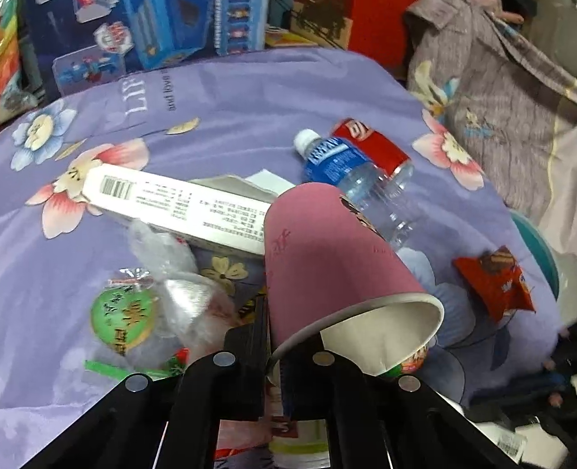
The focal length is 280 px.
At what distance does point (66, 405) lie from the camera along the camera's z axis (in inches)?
5.01

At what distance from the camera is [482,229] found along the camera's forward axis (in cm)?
29.8

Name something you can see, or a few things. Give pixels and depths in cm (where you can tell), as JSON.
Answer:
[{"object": "long white box", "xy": [178, 205], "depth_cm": 16.8}, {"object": "purple floral cloth", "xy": [29, 236]}, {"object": "grey garment", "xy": [504, 100]}, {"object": "pink paper cup", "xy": [323, 250], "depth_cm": 9.9}]

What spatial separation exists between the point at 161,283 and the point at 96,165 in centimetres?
21.4

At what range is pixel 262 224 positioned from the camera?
0.169 metres

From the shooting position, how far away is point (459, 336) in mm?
213

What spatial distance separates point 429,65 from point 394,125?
12.33 inches

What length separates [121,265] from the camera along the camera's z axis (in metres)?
0.211

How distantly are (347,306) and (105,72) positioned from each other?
51.3cm

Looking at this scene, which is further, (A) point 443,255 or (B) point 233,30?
(B) point 233,30

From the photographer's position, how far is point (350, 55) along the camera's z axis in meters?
0.463

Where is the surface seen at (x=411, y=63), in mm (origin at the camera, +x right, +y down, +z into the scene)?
(311, -419, 546)

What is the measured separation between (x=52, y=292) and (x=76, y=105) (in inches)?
12.55

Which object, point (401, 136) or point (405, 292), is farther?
point (401, 136)

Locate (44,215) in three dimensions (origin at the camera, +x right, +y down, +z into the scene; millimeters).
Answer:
(-269, -21, 219)

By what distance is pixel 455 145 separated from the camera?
14.61 inches

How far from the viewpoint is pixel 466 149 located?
53.5 centimetres

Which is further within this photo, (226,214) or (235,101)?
(235,101)
